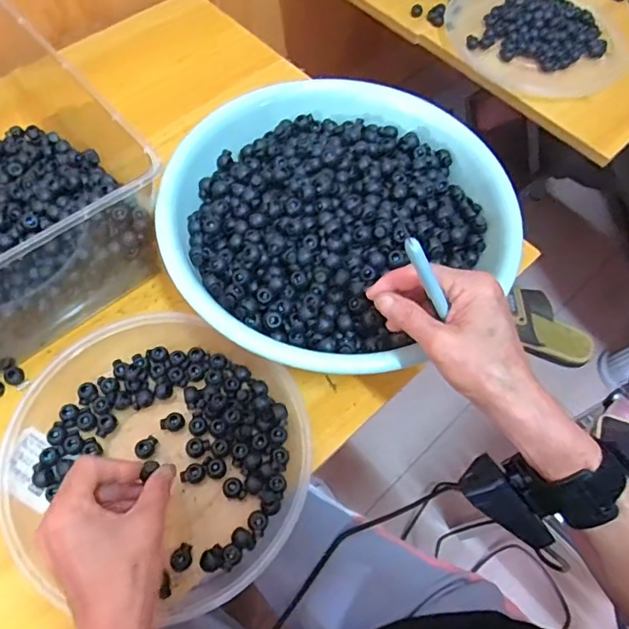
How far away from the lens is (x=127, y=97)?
646 mm

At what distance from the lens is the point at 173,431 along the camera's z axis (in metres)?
0.436

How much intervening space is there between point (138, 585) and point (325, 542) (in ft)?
0.785

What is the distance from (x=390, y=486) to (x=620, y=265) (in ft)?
2.667

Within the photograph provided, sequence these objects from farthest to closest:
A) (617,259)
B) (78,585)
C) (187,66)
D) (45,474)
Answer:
1. (617,259)
2. (187,66)
3. (45,474)
4. (78,585)

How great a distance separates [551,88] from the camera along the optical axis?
68.2cm

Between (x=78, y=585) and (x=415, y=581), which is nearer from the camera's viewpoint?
(x=78, y=585)

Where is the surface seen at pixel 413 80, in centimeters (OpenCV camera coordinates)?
(21.0, -49.7, 110.7)

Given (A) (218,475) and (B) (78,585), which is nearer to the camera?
(B) (78,585)

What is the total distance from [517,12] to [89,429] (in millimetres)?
736

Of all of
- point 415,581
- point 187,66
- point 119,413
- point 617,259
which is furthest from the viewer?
point 617,259

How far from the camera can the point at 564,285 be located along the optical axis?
4.755 ft

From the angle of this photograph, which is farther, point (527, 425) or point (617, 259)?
point (617, 259)

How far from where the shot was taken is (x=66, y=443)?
1.372 feet

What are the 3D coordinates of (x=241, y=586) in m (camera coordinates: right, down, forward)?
(-0.053, 0.196, 0.374)

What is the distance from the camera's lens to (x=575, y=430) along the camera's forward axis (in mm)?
328

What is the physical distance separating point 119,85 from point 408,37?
0.393 m

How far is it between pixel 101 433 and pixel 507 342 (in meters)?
0.325

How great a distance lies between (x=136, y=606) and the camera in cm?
28.8

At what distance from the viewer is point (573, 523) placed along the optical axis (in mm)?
336

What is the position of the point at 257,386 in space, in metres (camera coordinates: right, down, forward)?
(-0.050, 0.063, 0.453)

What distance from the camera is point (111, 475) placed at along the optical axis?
0.345 metres

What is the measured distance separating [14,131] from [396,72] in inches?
32.08
